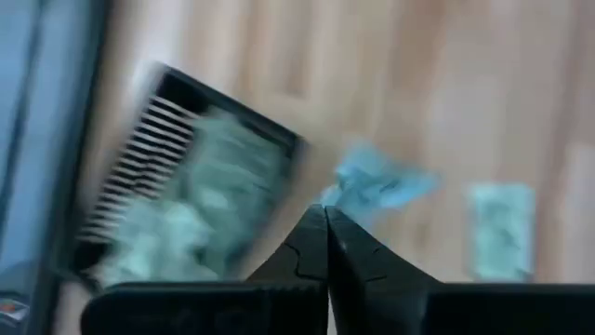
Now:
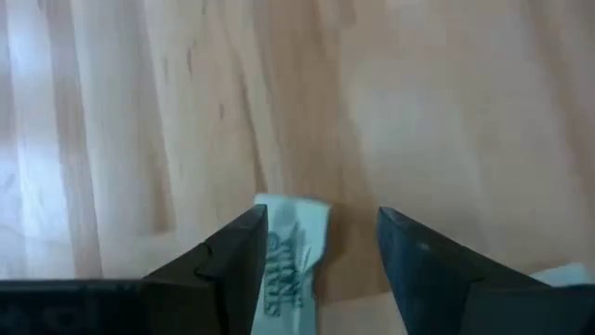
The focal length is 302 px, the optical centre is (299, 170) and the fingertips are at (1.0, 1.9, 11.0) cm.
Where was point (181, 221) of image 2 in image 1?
[313, 96]
